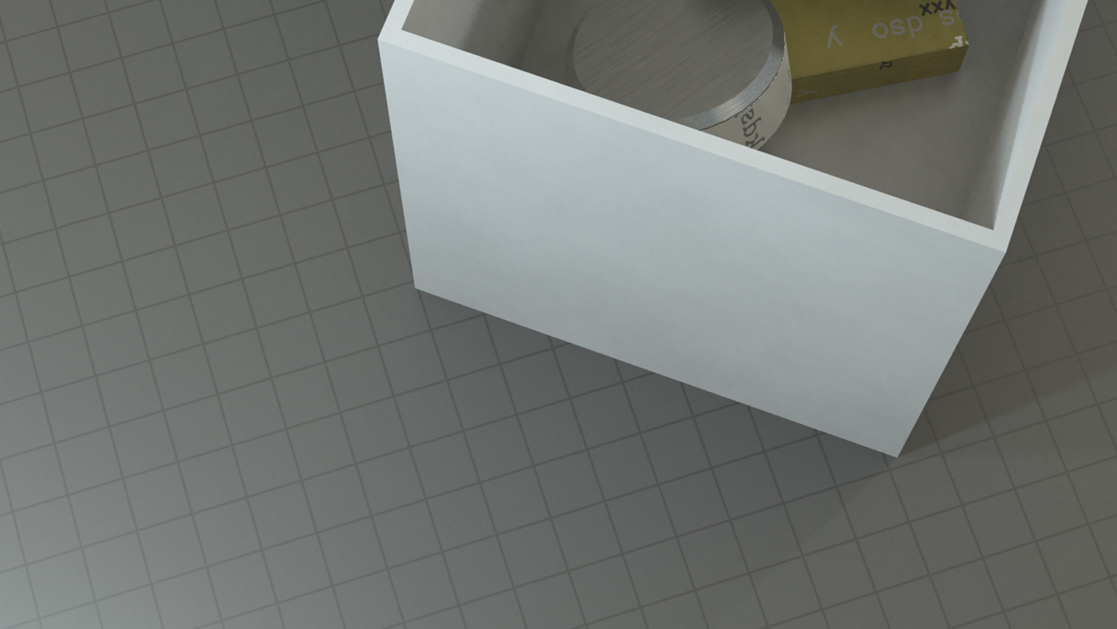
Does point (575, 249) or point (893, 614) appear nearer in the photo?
point (575, 249)

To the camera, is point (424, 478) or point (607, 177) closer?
point (607, 177)

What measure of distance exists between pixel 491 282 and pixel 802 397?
0.12m

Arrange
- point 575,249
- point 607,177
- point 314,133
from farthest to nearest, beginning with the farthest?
point 314,133 > point 575,249 > point 607,177

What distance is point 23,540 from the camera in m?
0.87

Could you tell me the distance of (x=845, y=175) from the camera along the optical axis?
92.3 centimetres

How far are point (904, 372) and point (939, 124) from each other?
16.7 centimetres

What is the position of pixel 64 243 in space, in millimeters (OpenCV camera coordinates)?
(-197, -28, 913)

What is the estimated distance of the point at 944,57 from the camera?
92.1 cm

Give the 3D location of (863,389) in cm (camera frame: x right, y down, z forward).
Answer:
(11.0, 2.7, 83.0)

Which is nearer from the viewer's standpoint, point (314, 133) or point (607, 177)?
point (607, 177)

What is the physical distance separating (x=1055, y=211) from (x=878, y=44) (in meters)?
0.10

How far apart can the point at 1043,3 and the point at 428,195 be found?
246 millimetres

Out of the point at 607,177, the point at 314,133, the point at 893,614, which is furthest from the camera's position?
the point at 314,133

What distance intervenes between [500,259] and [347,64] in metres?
0.14

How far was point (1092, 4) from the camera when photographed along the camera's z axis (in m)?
0.95

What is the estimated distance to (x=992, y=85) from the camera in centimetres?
93.6

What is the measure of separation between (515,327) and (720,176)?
217 mm

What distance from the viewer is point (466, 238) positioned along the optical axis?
834 millimetres

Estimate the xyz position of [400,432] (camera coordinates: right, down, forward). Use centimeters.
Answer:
(-6.1, 4.6, 88.8)

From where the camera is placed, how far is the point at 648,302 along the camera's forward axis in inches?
32.57

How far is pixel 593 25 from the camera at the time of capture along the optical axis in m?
0.89

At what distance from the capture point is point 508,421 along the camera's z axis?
0.89m
